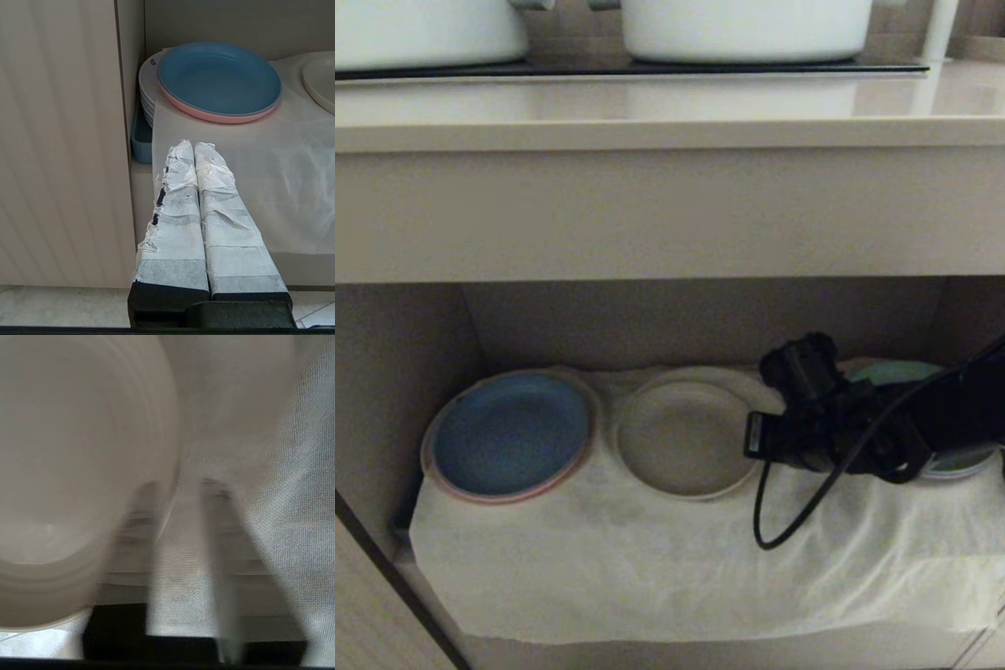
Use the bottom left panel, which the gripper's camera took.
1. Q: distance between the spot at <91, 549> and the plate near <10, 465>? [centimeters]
7.0 cm
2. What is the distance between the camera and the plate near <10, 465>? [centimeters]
17.6 cm.
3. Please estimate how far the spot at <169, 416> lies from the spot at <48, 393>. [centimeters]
Just about 7.2 cm.
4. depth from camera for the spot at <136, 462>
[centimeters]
It's about 16.4 cm away.
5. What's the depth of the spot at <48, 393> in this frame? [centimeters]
16.7 cm.
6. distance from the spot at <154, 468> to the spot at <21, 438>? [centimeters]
About 8.2 cm, straight-line.
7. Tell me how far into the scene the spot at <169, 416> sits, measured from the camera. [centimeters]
I'd estimate 15.4 cm.
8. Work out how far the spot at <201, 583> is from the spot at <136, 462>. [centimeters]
Around 7.3 cm.
